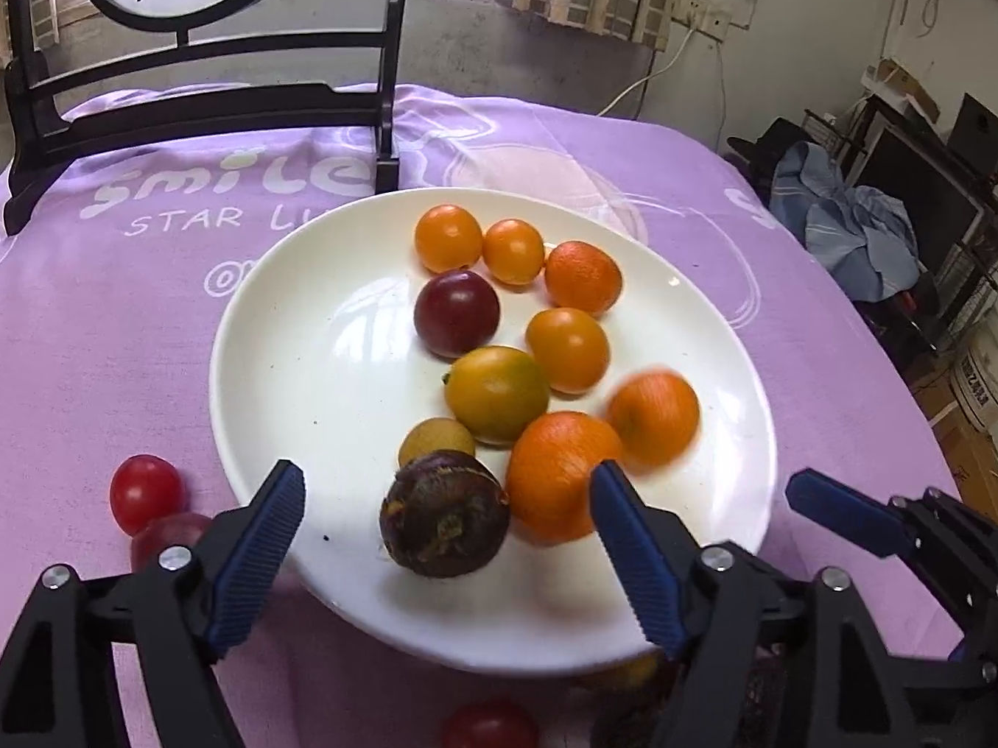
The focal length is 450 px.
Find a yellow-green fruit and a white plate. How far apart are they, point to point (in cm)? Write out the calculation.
Yellow-green fruit: at (495, 389), depth ≈ 16.2 cm
White plate: at (323, 376), depth ≈ 19.4 cm
Difference across the image ≈ 7.1 cm
Depth difference = 19.4 - 16.2 = 3.2 cm
Total distance = √(difference across the image² + depth difference²) = √(7.1² + 3.2²) = 7.8 cm
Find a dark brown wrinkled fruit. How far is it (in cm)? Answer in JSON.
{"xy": [445, 509], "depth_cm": 13.0}
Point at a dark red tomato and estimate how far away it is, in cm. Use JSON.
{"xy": [147, 489], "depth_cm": 13.0}
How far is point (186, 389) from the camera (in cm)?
18.4
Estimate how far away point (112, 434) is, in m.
0.160
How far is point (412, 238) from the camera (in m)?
0.250
